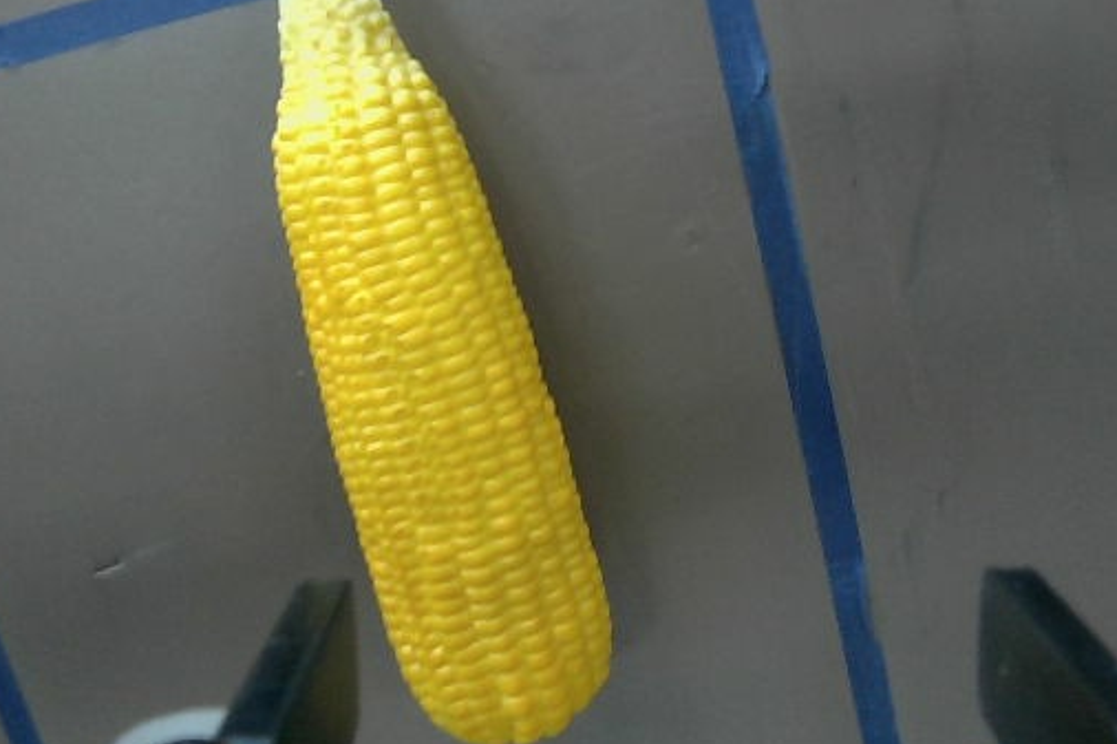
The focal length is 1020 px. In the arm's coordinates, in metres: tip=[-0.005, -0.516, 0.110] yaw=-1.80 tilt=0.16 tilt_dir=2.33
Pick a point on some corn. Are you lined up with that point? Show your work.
Corn: pixel (444, 424)
Spot straight below the gripper: (664, 363)
Gap right in the picture ~ -0.047 m
Gap up in the picture ~ 0.001 m
Picture right, in the arm's axes = (cos(yaw), sin(yaw)) = (cos(-1.80), sin(-1.80)) = (-0.227, -0.974)
Picture up, in the arm's axes = (-sin(yaw), cos(yaw)) = (0.974, -0.227)
Move = gap right * picture right + gap up * picture up = -0.047 * (-0.227, -0.974) + 0.001 * (0.974, -0.227) = (0.012, 0.046) m
Target = tip + move = (-0.005, -0.516) + (0.012, 0.046) = (0.007, -0.470) m
Length of the move = sqrt(0.012**2 + 0.046**2) = 0.048 m
Lined up (within 0.02 m)? 0.048 >= 0.02, so no
